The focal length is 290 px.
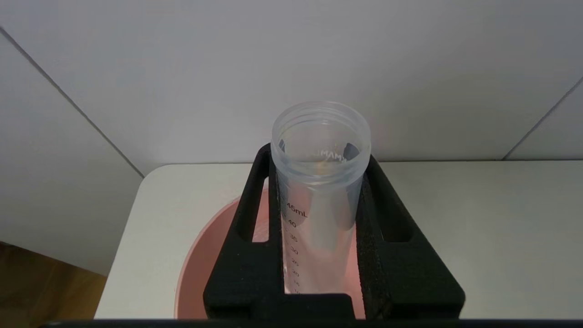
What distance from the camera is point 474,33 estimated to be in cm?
18.7

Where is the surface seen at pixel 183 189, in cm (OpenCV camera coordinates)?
(-11.0, 2.9, 30.7)

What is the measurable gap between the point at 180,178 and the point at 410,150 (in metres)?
0.242

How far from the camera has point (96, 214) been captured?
1.466 feet

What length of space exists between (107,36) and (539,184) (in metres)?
0.386

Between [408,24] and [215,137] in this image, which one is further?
[215,137]

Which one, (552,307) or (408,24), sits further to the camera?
(552,307)

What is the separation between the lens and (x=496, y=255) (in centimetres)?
25.1

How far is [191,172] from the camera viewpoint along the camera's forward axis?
0.317 meters

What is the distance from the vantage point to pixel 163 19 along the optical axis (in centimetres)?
18.0

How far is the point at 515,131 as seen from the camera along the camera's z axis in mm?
270

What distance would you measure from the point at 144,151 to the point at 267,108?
14.6 cm

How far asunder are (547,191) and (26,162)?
53.7cm

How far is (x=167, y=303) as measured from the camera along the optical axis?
0.838 feet

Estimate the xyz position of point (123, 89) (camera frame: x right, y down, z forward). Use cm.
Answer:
(-12.9, -5.7, 22.7)

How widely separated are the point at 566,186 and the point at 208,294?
355mm

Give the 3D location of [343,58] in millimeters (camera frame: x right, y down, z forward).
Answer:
(38, -72, 203)

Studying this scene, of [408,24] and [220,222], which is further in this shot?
[220,222]

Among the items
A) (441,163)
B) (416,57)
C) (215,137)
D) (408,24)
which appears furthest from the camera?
(441,163)

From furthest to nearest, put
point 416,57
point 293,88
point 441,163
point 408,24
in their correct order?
point 441,163, point 293,88, point 416,57, point 408,24

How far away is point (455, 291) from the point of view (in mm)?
63

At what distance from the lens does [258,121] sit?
261mm

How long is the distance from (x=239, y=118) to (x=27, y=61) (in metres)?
0.154
